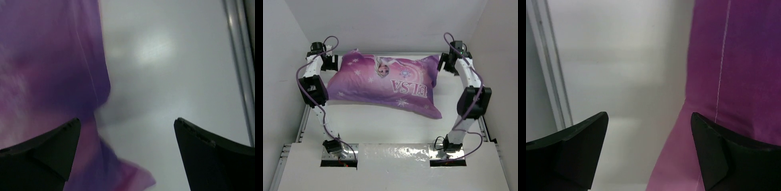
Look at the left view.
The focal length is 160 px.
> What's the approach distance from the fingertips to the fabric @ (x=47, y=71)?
Approximately 136mm.
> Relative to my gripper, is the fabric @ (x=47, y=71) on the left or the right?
Left.
